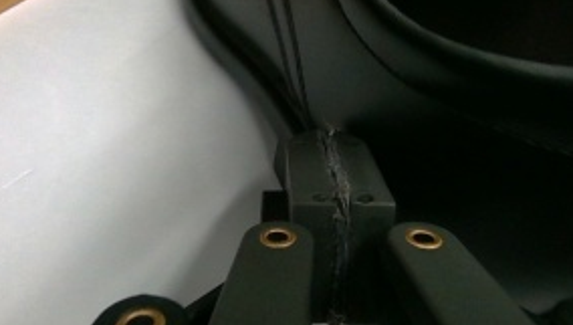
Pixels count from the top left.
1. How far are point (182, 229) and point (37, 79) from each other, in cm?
The vector from point (182, 229) to point (37, 79) has a length of 8.7 cm.
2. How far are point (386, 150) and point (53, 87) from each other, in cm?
The vector from point (386, 150) to point (53, 87) has a length of 13.5 cm.
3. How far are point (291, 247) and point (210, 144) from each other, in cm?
The vector from point (291, 247) to point (210, 144) has a length of 10.0 cm.
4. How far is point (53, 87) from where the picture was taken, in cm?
Point (53, 87) is at a depth of 16.8 cm.
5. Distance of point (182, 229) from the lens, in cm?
Seen from the camera, point (182, 229) lies at a depth of 14.7 cm.
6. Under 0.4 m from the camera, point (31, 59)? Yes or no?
Yes
